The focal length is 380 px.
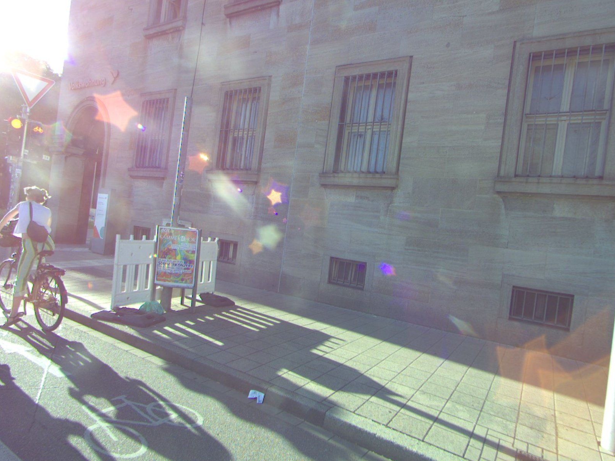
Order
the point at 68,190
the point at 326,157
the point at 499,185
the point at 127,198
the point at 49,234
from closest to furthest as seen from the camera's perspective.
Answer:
the point at 49,234, the point at 499,185, the point at 326,157, the point at 127,198, the point at 68,190

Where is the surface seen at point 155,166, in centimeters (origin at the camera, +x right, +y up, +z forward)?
(-435, 175, 1098)

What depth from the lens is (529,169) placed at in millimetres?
6026

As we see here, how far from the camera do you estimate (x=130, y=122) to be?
11.8 m

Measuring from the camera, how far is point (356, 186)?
295 inches

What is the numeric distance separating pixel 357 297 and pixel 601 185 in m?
4.25

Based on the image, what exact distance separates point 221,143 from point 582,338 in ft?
27.4

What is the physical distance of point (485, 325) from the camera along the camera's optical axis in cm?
612

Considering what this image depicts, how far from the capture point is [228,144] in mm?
9757

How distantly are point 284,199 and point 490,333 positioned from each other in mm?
4811

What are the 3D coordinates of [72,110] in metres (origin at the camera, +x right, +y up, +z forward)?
(-8.37, 4.12, 13.73)

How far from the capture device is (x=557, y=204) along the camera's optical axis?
226 inches

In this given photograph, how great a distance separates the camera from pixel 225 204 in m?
9.42

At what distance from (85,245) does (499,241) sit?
1406 cm

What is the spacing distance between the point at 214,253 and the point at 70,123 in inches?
403

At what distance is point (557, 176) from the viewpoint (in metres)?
5.84

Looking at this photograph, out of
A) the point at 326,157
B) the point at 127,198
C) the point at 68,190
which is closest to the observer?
the point at 326,157

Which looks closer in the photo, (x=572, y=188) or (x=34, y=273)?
(x=34, y=273)

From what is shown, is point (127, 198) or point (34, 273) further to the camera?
point (127, 198)

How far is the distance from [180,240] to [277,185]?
10.8 feet

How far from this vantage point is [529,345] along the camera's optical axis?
573 centimetres

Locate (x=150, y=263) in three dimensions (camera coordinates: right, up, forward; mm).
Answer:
(-2365, -487, 5760)
